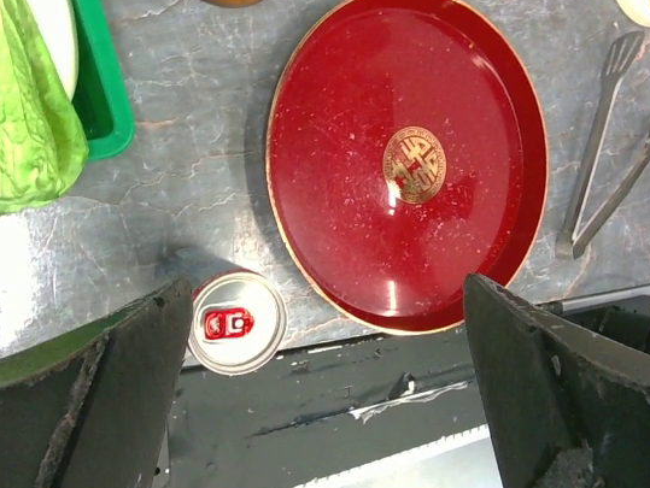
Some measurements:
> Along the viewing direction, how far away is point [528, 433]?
I'd estimate 10.1 centimetres.
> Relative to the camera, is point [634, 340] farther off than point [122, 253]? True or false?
True.
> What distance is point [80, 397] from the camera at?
Its depth is about 8.7 centimetres.
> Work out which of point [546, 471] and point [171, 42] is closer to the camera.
Point [546, 471] sits closer.
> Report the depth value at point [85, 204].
About 32.1 centimetres.
